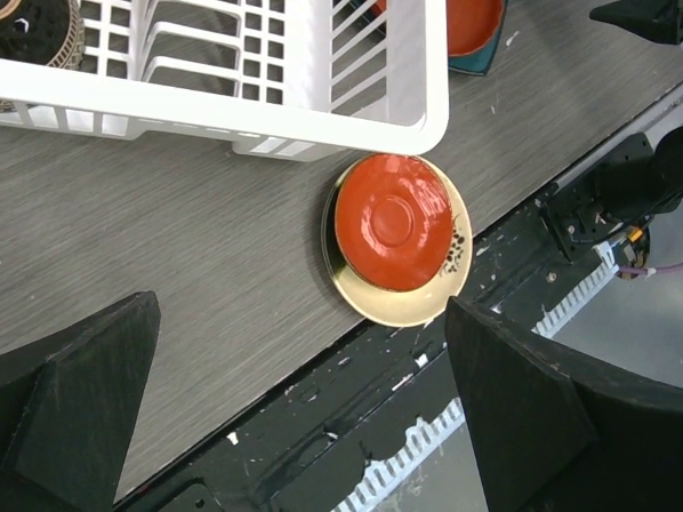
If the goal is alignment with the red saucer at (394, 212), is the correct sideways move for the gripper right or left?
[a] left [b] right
b
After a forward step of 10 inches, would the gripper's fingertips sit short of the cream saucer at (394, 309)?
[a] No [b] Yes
a
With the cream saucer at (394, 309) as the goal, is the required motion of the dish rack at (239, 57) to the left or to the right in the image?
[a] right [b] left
a
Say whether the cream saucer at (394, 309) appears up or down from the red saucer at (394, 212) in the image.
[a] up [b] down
b
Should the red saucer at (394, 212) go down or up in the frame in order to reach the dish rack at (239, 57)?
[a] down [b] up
b
